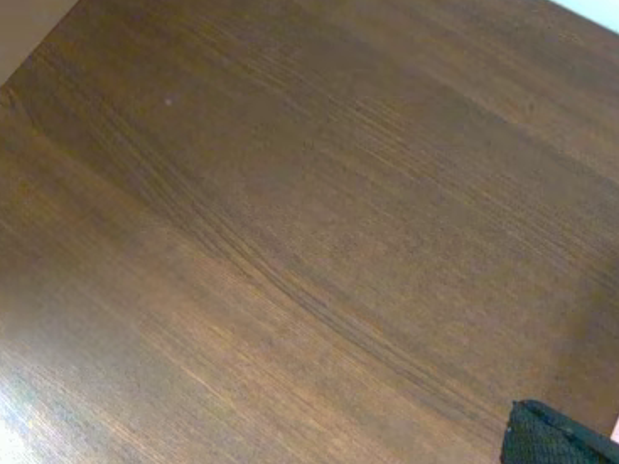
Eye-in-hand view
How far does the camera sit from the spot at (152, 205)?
20.9 inches.
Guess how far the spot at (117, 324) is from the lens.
19.5 inches.
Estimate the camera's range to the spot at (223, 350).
19.3 inches.
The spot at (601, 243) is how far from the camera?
20.8 inches.
